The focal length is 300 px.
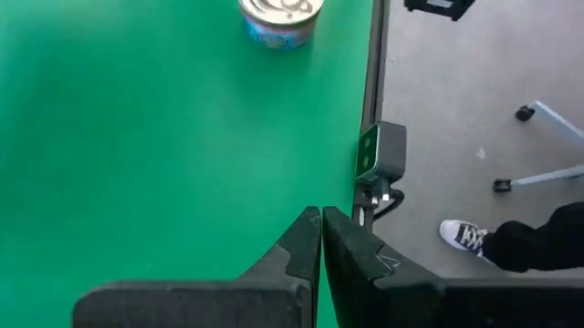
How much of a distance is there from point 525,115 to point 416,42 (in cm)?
56.7

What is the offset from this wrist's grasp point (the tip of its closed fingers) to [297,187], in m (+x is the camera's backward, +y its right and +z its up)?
(-0.159, -0.008, 0.001)

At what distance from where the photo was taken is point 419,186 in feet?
3.822

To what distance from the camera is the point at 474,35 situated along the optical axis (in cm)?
139.9

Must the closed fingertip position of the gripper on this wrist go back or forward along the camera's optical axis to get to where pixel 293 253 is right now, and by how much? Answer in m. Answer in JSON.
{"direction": "back", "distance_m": 0.040}

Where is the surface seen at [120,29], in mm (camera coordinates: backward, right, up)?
(-293, -174, 138)

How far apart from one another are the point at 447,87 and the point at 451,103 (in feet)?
0.249

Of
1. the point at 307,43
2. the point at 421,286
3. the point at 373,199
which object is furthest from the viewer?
the point at 307,43

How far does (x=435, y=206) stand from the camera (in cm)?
115.0

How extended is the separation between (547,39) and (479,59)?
41.1 cm

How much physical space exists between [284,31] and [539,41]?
1744 mm

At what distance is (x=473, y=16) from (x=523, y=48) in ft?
0.930

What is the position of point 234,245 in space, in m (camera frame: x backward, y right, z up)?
(-0.248, -0.050, -0.066)

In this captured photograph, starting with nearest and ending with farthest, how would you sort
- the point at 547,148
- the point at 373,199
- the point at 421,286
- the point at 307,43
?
the point at 421,286
the point at 373,199
the point at 307,43
the point at 547,148

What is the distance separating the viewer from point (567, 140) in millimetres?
1291

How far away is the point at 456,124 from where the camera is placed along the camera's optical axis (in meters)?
1.258

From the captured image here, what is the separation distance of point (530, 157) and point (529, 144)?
0.059 meters

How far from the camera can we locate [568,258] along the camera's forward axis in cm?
77.7

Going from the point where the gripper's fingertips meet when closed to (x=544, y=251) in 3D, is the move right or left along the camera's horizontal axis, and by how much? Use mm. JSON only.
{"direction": "right", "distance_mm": 700}

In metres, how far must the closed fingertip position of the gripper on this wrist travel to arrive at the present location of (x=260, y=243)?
0.154

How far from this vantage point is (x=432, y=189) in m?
1.169

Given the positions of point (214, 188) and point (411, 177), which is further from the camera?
point (411, 177)

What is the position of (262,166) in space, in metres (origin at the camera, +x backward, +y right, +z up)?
(-0.270, -0.029, 0.001)

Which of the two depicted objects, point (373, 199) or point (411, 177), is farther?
point (411, 177)

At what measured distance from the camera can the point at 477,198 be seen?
1.177 metres

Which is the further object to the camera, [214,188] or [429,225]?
[429,225]

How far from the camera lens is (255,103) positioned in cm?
28.7
